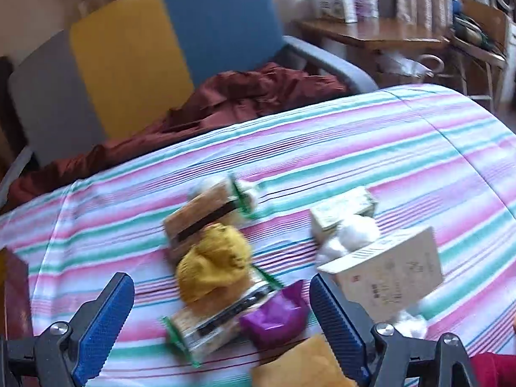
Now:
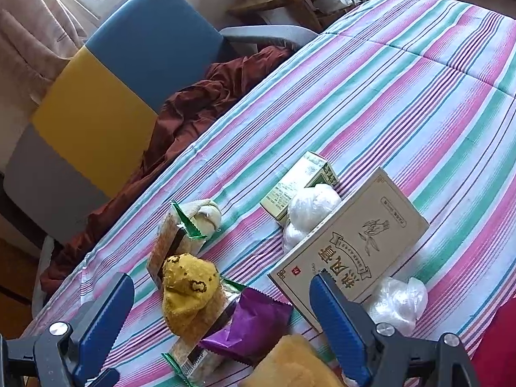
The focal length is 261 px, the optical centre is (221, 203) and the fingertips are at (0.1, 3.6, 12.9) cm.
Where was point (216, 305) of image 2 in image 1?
[240, 287]
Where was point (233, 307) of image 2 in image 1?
[261, 294]
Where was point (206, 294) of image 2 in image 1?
[240, 273]
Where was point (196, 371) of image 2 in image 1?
[203, 345]
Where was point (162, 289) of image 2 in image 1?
[181, 250]
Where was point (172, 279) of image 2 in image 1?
[213, 246]
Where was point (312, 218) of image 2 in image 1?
[356, 241]
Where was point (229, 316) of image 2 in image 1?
[256, 301]
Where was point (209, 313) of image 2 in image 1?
[230, 291]
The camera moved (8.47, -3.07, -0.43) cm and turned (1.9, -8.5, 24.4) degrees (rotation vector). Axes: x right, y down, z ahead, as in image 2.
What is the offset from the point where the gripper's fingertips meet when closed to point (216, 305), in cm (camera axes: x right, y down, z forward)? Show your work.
Match in image 1: (240, 287)
Lens distortion: small
Without the rotation = (240, 287) rotated by (-1.9, 8.5, -24.4) degrees = (316, 275)
Disparity in x = 316 − 216 = 100 px
Pixels from centre = 316 − 221 = 95 px
Depth = (focal length × move right − pixels from centre × move ahead) / disparity = (261 × 8.47 − 95 × (-0.43)) / 100 = (2210.67 − (-40.85)) / 100 = 2251.52 / 100 = 22.5 cm
Right of the camera ≈ -0.4 cm
Down from the camera ≈ 9.4 cm
From the fingertips = (right, down, depth) − fingertips = (-0.4, 9.4, 22.5) − (0.1, 3.6, 12.9) = (-0.5, 5.8, 9.6) cm
Would closing now pinch that exact spot? no
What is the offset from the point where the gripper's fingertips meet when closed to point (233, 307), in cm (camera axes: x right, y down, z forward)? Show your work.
Match in image 1: (261, 294)
Lens distortion: small
Without the rotation = (261, 294) rotated by (-1.9, 8.5, -24.4) degrees = (340, 273)
Disparity in x = 340 − 233 = 107 px
Pixels from centre = 340 − 221 = 119 px
Depth = (focal length × move right − pixels from centre × move ahead) / disparity = (261 × 8.47 − 119 × (-0.43)) / 107 = (2210.67 − (-51.17)) / 107 = 2261.84 / 107 = 21.1 cm
Right of the camera ≈ 1.0 cm
Down from the camera ≈ 9.0 cm
From the fingertips = (right, down, depth) − fingertips = (1.0, 9.0, 21.1) − (0.1, 3.6, 12.9) = (0.9, 5.4, 8.2) cm
Would closing now pinch that exact spot? no
